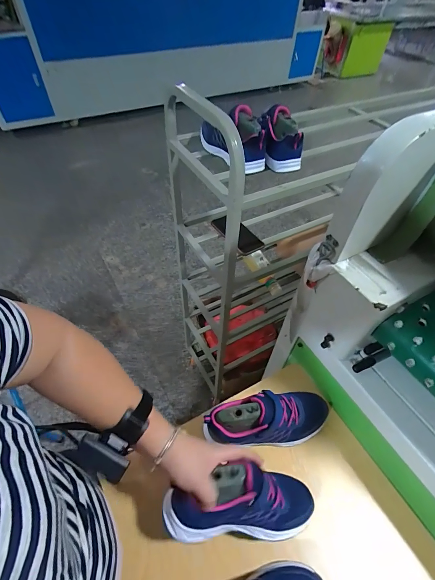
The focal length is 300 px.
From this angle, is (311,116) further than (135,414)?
Yes

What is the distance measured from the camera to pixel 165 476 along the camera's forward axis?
0.53 m

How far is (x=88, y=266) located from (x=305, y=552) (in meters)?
1.82

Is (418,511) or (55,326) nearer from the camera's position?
(55,326)

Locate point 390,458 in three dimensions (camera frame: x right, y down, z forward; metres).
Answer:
(0.338, 0.331, 0.578)

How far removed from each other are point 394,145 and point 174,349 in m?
1.37

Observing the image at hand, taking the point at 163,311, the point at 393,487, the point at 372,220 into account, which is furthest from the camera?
the point at 163,311

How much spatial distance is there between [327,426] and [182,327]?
3.625 ft

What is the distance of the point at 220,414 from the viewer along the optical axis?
20.36 inches

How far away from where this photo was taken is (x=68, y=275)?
1856 millimetres

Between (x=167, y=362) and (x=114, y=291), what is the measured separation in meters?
0.59

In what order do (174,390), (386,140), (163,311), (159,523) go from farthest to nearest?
(163,311)
(174,390)
(159,523)
(386,140)

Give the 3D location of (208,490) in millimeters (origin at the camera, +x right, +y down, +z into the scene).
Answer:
(-12, 270, 397)

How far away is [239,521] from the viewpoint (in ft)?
1.41

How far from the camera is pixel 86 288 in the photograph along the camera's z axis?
1803 mm

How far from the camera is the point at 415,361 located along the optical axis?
46.0cm

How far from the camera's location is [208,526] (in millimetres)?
424

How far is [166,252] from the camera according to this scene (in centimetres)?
198.8

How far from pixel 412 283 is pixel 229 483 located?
1.338 feet

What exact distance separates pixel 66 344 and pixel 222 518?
1.081 ft

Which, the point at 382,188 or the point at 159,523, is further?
the point at 159,523

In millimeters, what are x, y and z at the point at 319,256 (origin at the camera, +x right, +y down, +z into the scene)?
(171, -56, 497)

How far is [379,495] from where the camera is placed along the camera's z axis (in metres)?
0.54
